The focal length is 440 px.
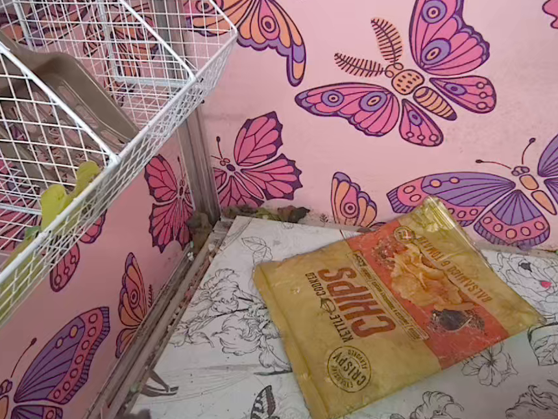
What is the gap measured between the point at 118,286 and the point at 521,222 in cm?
53.4

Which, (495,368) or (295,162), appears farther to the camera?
(295,162)

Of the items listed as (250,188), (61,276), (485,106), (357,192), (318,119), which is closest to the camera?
(61,276)

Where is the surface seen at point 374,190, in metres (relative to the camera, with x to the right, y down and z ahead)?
(0.136, -0.027, 0.629)

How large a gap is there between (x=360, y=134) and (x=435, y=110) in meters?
0.099

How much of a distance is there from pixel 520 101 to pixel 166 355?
501mm

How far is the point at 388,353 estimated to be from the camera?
47.8 centimetres

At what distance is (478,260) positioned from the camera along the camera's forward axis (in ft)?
1.869

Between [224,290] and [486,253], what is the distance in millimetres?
360

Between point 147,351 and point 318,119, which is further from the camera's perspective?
point 318,119

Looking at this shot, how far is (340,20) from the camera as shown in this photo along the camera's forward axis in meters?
0.516

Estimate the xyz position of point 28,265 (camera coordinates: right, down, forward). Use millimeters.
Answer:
(-122, 25, 213)

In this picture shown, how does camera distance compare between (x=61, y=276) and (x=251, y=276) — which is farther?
(x=251, y=276)

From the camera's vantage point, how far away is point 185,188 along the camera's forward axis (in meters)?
0.683

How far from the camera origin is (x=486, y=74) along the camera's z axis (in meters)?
0.503

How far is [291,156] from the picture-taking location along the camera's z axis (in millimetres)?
639

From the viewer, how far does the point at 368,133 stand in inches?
23.01

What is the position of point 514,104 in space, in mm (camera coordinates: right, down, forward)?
(275, -116, 512)

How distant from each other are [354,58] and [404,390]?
14.23 inches

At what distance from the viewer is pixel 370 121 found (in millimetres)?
574

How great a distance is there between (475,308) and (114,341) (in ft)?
1.448

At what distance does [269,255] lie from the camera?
2.094ft

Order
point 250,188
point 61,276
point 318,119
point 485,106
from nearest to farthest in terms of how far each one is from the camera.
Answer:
point 61,276 → point 485,106 → point 318,119 → point 250,188
